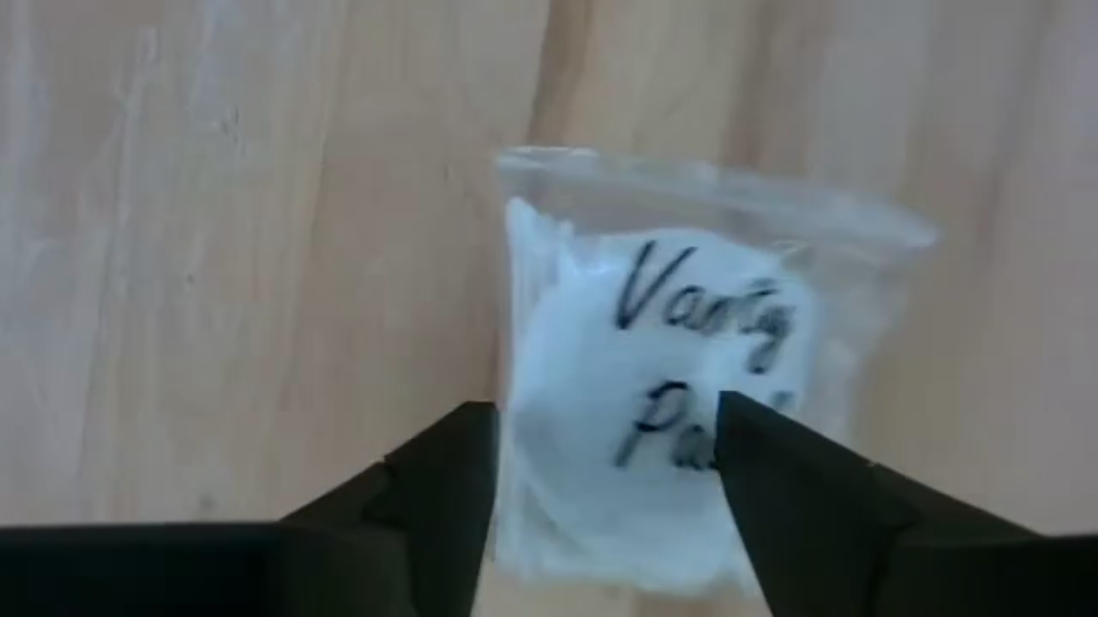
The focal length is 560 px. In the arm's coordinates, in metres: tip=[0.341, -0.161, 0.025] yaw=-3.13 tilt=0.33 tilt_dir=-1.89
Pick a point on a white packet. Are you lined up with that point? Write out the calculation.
White packet: at (688, 412)
Spot straight below the gripper: (586, 391)
Offset right in the picture ≈ 0.024 m
Offset up in the picture ≈ -0.004 m
Picture right, in the arm's axes = (cos(yaw), sin(yaw)) = (cos(-3.13), sin(-3.13)) = (-1.000, -0.012)
Picture up, in the arm's axes = (-sin(yaw), cos(yaw)) = (0.012, -1.000)
Move = offset right · picture right + offset up · picture up = 0.024 · (-1.000, -0.012) + (-0.004) · (0.012, -1.000) = (-0.024, 0.004) m
Target = tip + move = (0.341, -0.161) + (-0.024, 0.004) = (0.317, -0.157) m
Distance to move = √((-0.024)² + 0.004²) = 0.024 m
Lined up (within 0.02 m)? 0.024 ≥ 0.02, so no
